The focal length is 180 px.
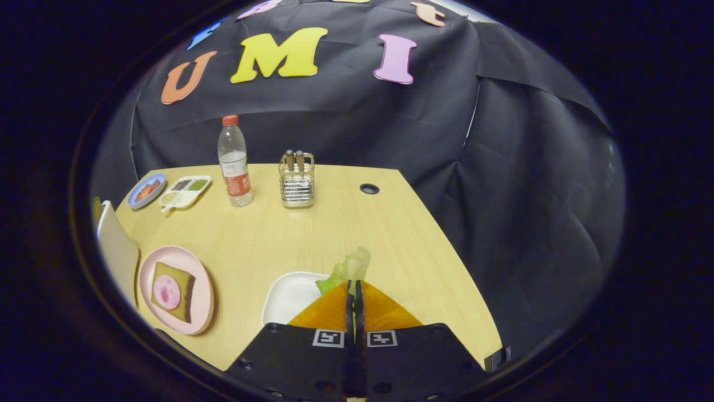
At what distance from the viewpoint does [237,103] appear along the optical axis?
45.5cm

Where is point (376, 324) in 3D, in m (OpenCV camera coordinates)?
(0.008, 0.075, 0.077)

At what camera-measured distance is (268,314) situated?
0.178 m

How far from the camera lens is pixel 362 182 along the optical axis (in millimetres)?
559

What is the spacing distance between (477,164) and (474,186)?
0.110 metres

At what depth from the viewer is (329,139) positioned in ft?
2.240

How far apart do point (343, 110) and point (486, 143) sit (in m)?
0.615

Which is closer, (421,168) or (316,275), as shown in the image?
(316,275)

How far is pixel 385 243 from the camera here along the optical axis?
34.7 centimetres

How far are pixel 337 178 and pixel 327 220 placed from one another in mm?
219

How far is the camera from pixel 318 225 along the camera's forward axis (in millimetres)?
362

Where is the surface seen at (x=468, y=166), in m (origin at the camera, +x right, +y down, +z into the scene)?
(0.489, -0.204, 0.701)

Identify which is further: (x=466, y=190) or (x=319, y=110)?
(x=466, y=190)

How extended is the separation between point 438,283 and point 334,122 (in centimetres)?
69.7

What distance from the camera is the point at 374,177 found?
60.7cm

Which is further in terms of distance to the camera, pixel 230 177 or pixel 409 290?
pixel 230 177

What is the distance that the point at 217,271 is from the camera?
209 millimetres
